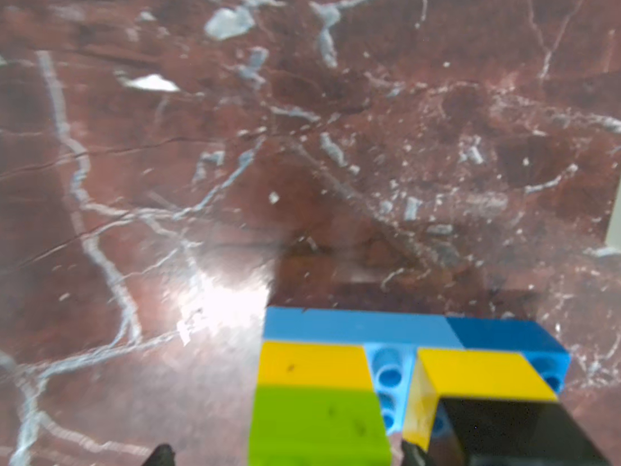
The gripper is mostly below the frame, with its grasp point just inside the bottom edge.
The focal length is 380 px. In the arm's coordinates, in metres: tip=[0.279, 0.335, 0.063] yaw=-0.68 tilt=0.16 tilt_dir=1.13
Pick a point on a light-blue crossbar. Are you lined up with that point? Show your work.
Light-blue crossbar: pixel (362, 327)
Where the gripper would land: (289, 463)
Gap right in the image ~ 0.022 m
Gap up in the image ~ 0.015 m
Image right, in the arm's axes = (cos(yaw), sin(yaw)) = (cos(-0.68), sin(-0.68)) = (0.778, -0.629)
Image up, in the arm's axes = (-sin(yaw), cos(yaw)) = (0.629, 0.778)
Move = gap right * image right + gap up * image up = 0.022 * (0.778, -0.629) + 0.015 * (0.629, 0.778) = (0.027, -0.002) m
Goal = tip + move = (0.279, 0.335) + (0.027, -0.002) = (0.306, 0.333) m
Distance to move = sqrt(0.027**2 + (-0.002)**2) = 0.027 m
Lined up (within 0.02 m)? 0.027 >= 0.02, so no
